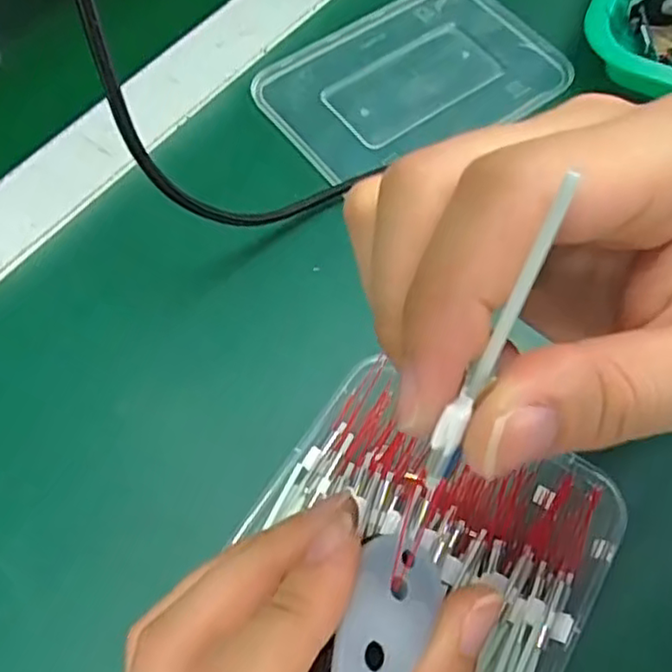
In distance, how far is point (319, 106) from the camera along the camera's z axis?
15.35 inches

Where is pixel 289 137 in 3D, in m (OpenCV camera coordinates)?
(-0.026, -0.111, 0.384)

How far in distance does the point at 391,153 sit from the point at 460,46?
0.095m

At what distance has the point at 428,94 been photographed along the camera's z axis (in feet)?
1.286

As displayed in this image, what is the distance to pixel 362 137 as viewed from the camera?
38.4 centimetres

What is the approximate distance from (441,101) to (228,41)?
0.137 metres

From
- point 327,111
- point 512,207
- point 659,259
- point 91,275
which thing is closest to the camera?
point 512,207

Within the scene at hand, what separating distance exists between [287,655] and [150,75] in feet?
1.170

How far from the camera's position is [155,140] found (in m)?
0.381

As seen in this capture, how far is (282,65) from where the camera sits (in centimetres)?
39.9

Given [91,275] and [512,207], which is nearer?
[512,207]

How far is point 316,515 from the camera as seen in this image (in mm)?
154

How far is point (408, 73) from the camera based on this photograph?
401 mm

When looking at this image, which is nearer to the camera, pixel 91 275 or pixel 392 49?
pixel 91 275

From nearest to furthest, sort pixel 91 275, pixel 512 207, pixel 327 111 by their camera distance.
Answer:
pixel 512 207
pixel 91 275
pixel 327 111

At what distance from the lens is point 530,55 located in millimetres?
408

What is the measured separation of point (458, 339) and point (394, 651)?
0.230 ft

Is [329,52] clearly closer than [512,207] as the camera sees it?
No

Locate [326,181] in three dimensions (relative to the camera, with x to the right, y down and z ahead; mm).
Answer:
(-5, -84, 369)

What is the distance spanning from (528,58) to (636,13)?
7.3 centimetres

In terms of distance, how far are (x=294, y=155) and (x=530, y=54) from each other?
0.159m

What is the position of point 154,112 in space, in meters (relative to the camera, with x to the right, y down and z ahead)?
(-0.101, -0.125, 0.384)

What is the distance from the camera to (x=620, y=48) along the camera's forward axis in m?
0.374
